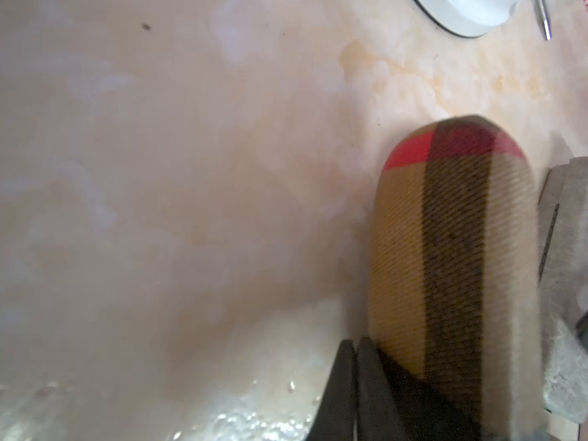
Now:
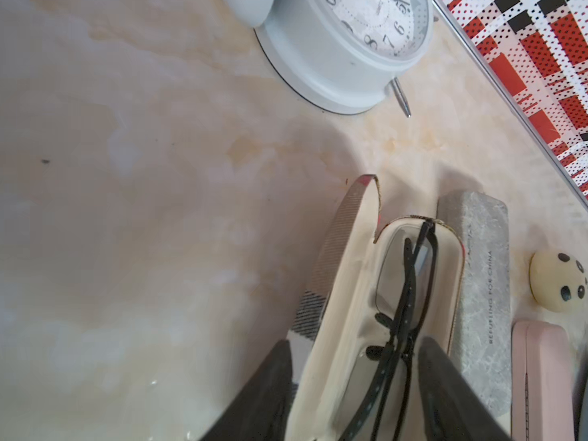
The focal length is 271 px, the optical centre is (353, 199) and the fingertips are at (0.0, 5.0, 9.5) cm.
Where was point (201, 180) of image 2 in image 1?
[311, 87]
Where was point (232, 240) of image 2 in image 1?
[340, 166]
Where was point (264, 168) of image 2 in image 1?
[375, 84]
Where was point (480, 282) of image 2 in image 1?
out of view
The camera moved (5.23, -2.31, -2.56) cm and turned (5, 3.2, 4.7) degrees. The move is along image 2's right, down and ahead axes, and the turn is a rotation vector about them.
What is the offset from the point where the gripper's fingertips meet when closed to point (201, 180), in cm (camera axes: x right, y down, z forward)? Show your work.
In image 1: (311, 87)
Lens distortion: small
Without the rotation = (311, 87) rotated by (-5, -3.2, -4.7) degrees = (289, 117)
Shift in x = 289 - 201 = 88 px
Pixels from centre = 289 - 353 = -64 px
Depth = (focal length * move right - pixels from centre * move ahead) / shift = (271 * 5.23 - (-64) * (-2.56)) / 88 = (1417.33 - 163.84) / 88 = 1253.49 / 88 = 14.2 cm
Right of the camera = (x - centre x) * depth / focal length = (201 - 353) * 14.2 / 271 = -8.0 cm
Down from the camera = (y - centre y) * depth / focal length = (180 - 199) * 14.2 / 271 = -1.0 cm
From the fingertips = (right, down, depth) - fingertips = (-8.0, -1.0, 14.2) - (0.0, 5.0, 9.5) = (-8.0, -6.0, 4.7) cm
Between the fingers? no
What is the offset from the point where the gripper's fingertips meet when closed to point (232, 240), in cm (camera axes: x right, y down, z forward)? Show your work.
In image 1: (340, 166)
Lens distortion: small
Without the rotation = (340, 166) rotated by (-5, -3.2, -4.7) degrees = (323, 191)
Shift in x = 323 - 232 = 91 px
Pixels from centre = 323 - 353 = -30 px
Depth = (focal length * move right - pixels from centre * move ahead) / shift = (271 * 5.23 - (-30) * (-2.56)) / 91 = (1417.33 - 76.8) / 91 = 1340.53 / 91 = 14.7 cm
Right of the camera = (x - centre x) * depth / focal length = (232 - 353) * 14.7 / 271 = -6.6 cm
Down from the camera = (y - centre y) * depth / focal length = (240 - 199) * 14.7 / 271 = 2.2 cm
From the fingertips = (right, down, depth) - fingertips = (-6.6, 2.2, 14.7) - (0.0, 5.0, 9.5) = (-6.6, -2.8, 5.2) cm
Between the fingers? no
